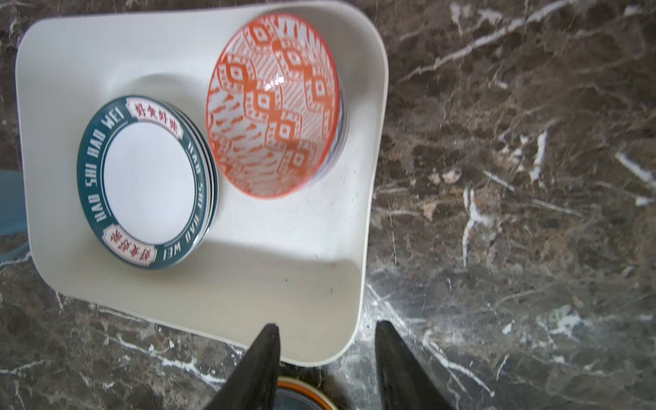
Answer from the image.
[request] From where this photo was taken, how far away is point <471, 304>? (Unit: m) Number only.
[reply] 0.226
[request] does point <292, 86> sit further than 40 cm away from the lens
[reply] no
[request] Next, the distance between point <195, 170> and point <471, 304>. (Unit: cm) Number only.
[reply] 31.0
